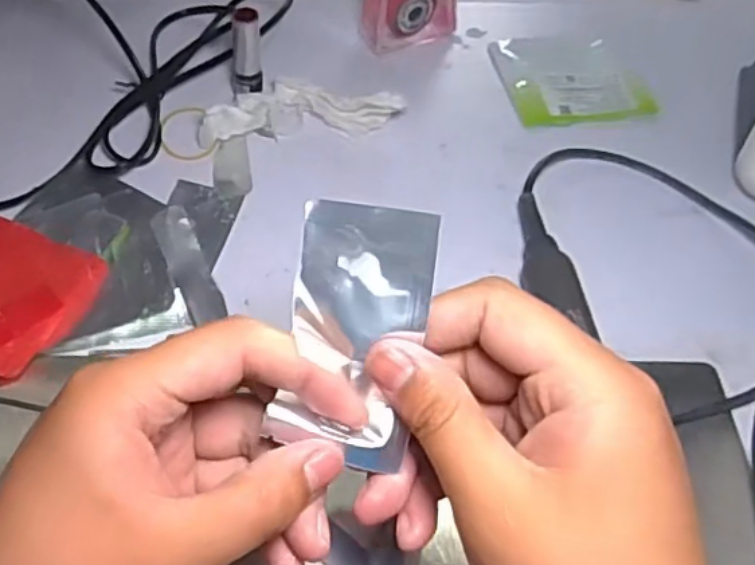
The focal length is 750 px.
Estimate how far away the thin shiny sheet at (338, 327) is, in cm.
24.5
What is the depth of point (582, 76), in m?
0.500
